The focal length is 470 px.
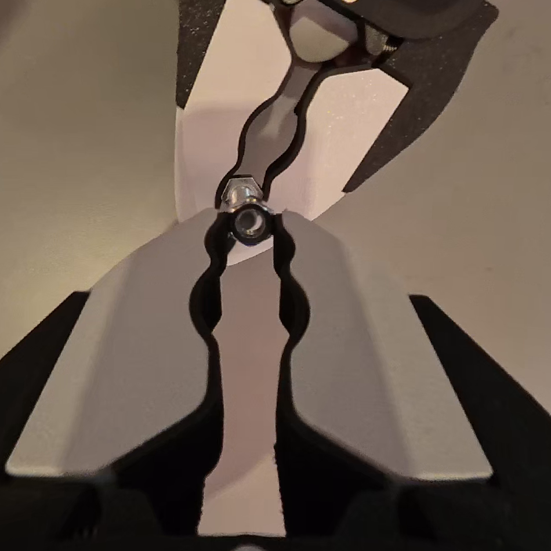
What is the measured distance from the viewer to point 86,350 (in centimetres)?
8.0

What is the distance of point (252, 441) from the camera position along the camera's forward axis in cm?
28.3

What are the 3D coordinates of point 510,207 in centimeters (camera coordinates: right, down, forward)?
(15.3, -4.6, 31.4)

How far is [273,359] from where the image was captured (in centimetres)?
28.2

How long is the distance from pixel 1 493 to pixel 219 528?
252 mm

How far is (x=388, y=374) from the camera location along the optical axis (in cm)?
7.9

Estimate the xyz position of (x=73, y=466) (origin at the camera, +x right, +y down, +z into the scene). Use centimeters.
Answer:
(-2.7, 2.5, 6.3)

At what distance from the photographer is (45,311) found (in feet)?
0.82

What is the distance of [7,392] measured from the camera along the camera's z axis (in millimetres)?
72

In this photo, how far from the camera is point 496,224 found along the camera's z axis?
31.2 cm

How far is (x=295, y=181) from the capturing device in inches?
6.50

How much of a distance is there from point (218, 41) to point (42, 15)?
0.16 metres

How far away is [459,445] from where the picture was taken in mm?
69

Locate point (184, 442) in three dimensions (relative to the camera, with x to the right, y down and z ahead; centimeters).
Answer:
(-1.4, 2.4, 6.8)
